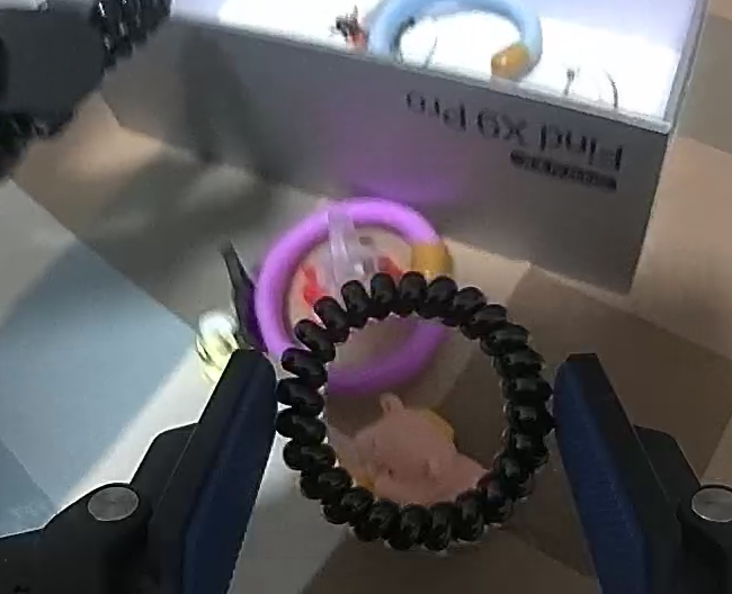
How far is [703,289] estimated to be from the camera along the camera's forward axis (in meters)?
0.163

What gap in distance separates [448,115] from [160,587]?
107 mm

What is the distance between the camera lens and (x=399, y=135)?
0.511 feet

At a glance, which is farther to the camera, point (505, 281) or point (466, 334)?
point (505, 281)

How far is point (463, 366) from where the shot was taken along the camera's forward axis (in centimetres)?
16.8

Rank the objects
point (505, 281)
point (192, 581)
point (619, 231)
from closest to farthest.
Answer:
point (192, 581)
point (619, 231)
point (505, 281)

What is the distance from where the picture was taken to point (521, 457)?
0.394 feet

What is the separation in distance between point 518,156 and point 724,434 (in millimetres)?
81

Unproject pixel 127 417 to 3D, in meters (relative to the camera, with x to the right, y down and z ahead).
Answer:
(-0.064, 0.034, 0.177)

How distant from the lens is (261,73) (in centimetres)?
16.0

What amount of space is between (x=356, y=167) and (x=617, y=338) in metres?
0.079

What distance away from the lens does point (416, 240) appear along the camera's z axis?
17.1 centimetres

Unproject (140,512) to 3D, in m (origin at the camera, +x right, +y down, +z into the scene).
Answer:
(-0.027, 0.026, 0.077)

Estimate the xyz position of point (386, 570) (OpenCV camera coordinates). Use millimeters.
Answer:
(4, 61, 147)

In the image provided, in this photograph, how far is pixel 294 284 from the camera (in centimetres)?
18.4

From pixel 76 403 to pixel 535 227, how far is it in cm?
13.2

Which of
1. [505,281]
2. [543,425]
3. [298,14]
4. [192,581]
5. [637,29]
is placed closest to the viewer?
[192,581]

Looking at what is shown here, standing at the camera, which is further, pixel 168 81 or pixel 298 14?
pixel 298 14

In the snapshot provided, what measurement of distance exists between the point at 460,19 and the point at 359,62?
102 mm

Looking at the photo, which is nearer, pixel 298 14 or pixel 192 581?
pixel 192 581

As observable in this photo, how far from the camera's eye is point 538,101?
12.4 centimetres

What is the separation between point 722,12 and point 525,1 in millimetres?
74

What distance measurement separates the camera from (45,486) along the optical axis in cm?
17.1
